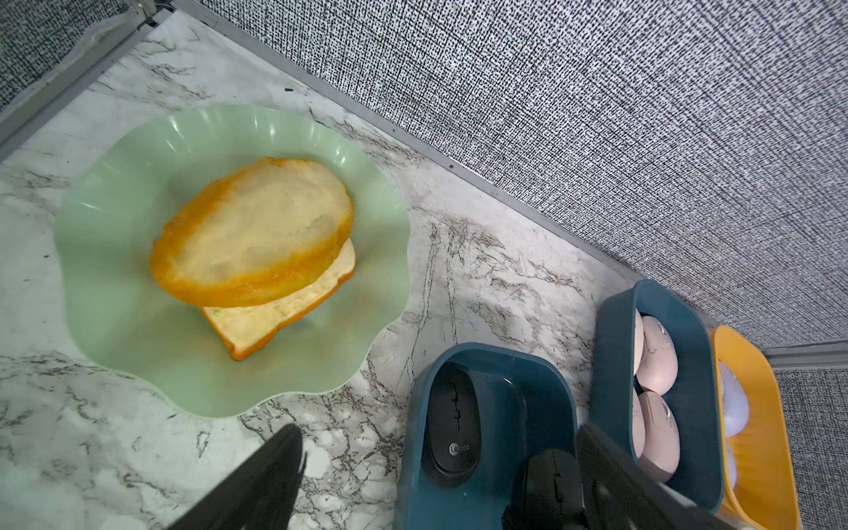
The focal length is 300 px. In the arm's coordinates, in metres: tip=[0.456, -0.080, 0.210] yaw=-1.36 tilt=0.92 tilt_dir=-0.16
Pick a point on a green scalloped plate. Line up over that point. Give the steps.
Green scalloped plate: pixel (115, 276)
Going straight down, the gripper lands at: (336, 408)
Error right in the image ≈ -0.153 m
Error up in the image ≈ 0.079 m
Image right, in the arm's axes = (cos(yaw), sin(yaw)) = (cos(-1.36), sin(-1.36)) = (0.209, -0.978)
Image up, in the arm's axes = (-sin(yaw), cos(yaw)) = (0.978, 0.209)
Move = error right * image right + error up * image up = -0.153 * (0.209, -0.978) + 0.079 * (0.978, 0.209) = (0.045, 0.166) m
Target = tip + move = (0.456, -0.080) + (0.045, 0.166) = (0.501, 0.086) m
Distance to move = sqrt(0.045^2 + 0.166^2) = 0.172 m
Lined up to begin with (within 0.02 m)? 0.172 >= 0.02, so no
